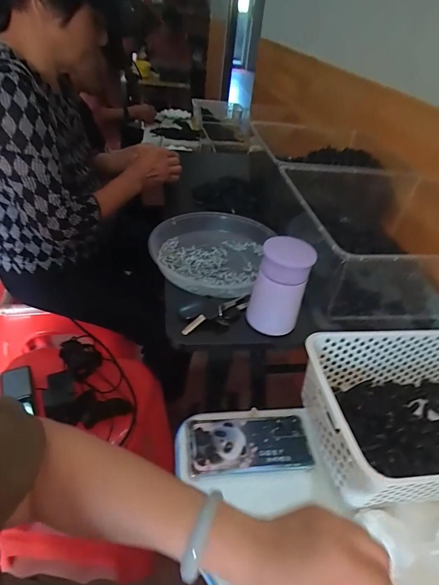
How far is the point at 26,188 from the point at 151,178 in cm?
28.3

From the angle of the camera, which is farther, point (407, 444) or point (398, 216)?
point (398, 216)

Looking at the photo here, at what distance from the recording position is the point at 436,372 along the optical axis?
0.601 metres

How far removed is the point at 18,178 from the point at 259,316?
21.41 inches

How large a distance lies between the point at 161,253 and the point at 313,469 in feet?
1.368

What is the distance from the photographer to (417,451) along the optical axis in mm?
487

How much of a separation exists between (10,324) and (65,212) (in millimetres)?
435

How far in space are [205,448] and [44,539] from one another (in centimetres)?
58.8

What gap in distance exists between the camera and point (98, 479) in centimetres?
32.8

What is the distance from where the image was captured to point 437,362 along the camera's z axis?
59.0 centimetres

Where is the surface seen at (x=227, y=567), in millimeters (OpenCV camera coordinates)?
(7, 221, 286)

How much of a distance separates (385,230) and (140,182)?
22.41 inches

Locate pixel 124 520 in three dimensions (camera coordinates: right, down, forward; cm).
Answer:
(-8.3, 20.0, 31.1)

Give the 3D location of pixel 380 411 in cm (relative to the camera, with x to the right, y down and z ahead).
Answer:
(23.7, 17.5, 52.3)

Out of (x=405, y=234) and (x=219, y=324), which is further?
(x=405, y=234)

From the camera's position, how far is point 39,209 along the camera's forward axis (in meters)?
0.686

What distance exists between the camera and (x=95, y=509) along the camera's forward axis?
1.032 feet

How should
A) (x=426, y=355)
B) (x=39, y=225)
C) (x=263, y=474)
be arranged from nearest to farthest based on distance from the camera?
(x=263, y=474) → (x=426, y=355) → (x=39, y=225)

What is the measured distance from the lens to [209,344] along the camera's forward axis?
49.9 cm

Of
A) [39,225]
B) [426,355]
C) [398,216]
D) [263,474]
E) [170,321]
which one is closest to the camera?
[263,474]

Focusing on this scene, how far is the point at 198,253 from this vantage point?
0.660m

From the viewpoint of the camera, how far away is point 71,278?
87.1 centimetres

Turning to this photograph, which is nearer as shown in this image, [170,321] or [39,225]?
[170,321]
